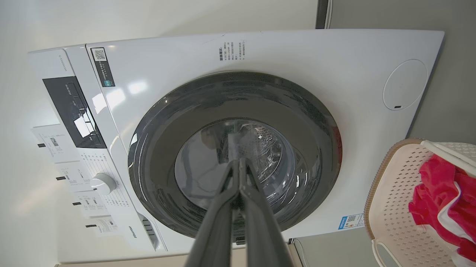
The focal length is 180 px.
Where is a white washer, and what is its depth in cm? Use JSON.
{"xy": [316, 89], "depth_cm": 40.5}
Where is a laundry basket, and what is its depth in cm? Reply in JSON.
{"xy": [414, 244], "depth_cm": 42.5}
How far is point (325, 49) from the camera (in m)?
0.375
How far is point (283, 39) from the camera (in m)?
0.360
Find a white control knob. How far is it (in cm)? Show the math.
Location: (103, 183)
Edge pixels: (94, 176), (110, 192)
Apparent size = sqrt((110 - 94)^2 + (192 - 176)^2) = 23 px
Physical size ≈ 5.8 cm
Distance from the camera = focal length * physical size / apparent size = 180 * 5.8 / 23 = 45.4 cm
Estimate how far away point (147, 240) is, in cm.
61.2
